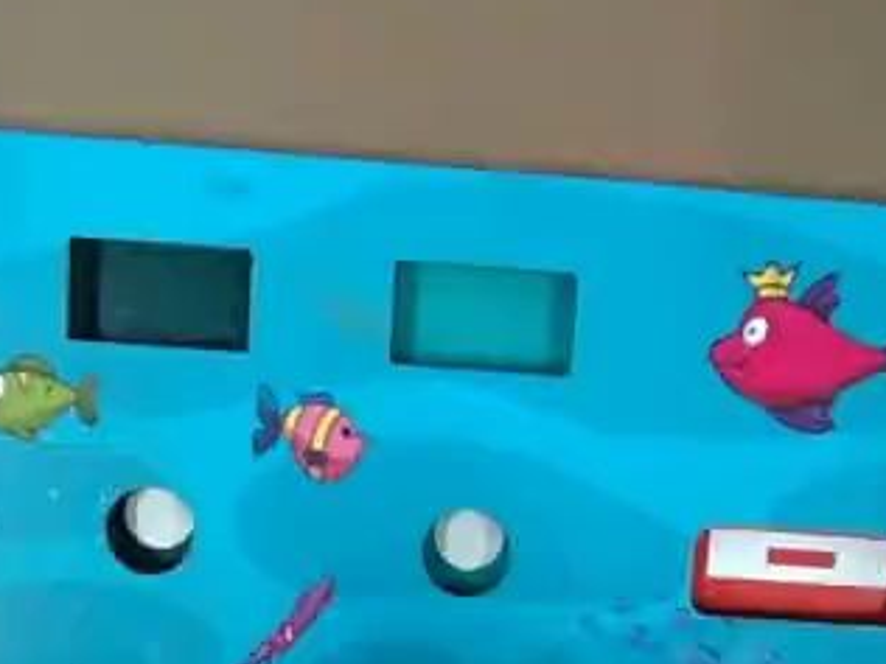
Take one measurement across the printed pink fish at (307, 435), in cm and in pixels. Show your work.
True span ≈ 1.5 cm
Edge pixels: (257, 429), (365, 442)
Span in pixels = √((365 − 257)² + (442 − 429)²) = 109 px
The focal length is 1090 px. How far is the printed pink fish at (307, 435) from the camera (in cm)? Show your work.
Distance from the camera = focal length × true span ÷ span in pixels = 1090 × 1.5 ÷ 109 = 15.0 cm
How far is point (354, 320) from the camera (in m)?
0.152
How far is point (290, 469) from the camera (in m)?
0.154
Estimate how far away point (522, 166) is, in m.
0.154
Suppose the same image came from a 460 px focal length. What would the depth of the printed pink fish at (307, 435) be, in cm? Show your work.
Distance from the camera = focal length × true span ÷ span in pixels = 460 × 1.5 ÷ 109 = 6.3 cm
